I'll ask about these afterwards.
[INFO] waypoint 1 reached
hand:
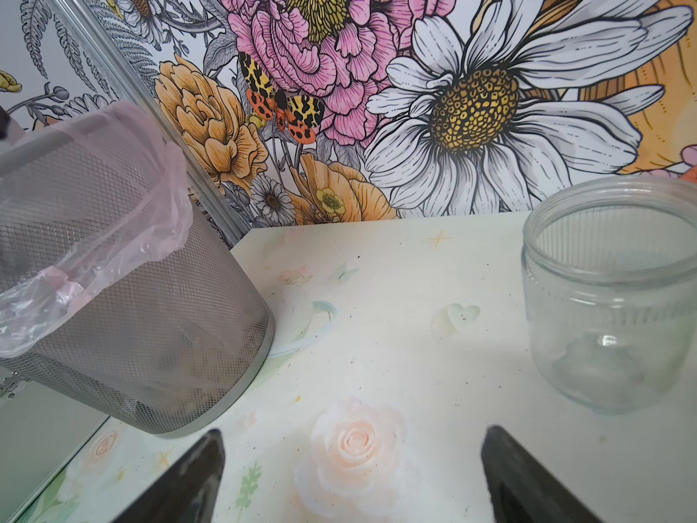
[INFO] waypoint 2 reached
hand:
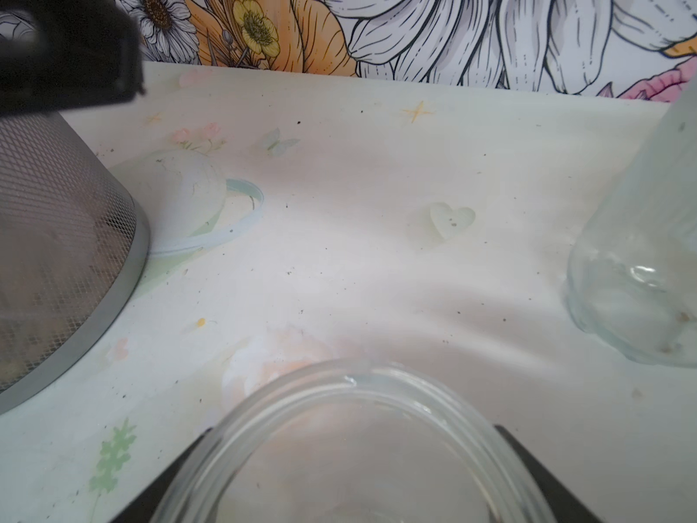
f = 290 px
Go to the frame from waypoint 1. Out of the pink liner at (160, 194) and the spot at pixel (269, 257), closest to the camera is the pink liner at (160, 194).
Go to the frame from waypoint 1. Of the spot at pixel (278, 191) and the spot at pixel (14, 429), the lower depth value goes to the spot at pixel (14, 429).
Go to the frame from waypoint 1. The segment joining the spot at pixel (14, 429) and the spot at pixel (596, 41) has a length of 0.745 metres.
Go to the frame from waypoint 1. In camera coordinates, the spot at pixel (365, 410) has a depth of 0.275 metres.
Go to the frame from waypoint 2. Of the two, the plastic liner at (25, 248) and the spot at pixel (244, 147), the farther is the spot at pixel (244, 147).
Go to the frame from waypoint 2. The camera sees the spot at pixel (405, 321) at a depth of 0.186 metres.
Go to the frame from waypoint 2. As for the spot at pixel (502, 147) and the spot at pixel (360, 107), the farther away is the spot at pixel (360, 107).
